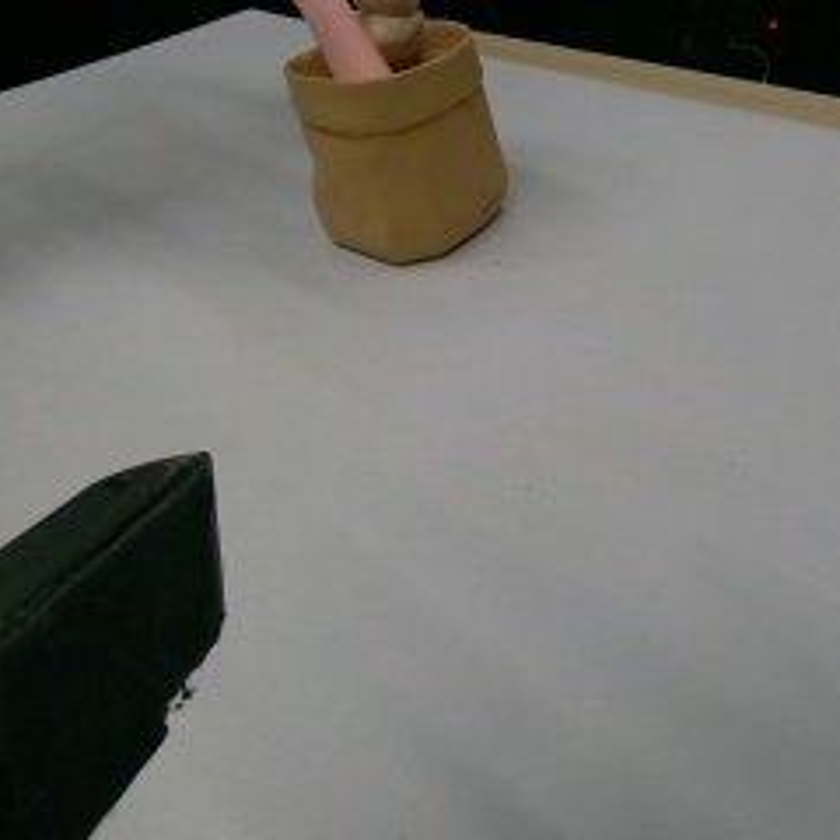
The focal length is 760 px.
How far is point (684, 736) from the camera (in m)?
0.168
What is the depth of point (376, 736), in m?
0.174
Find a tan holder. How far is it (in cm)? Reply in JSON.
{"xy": [397, 131], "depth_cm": 28.3}
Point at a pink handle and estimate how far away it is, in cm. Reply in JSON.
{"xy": [358, 64], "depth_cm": 29.7}
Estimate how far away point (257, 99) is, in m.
0.483
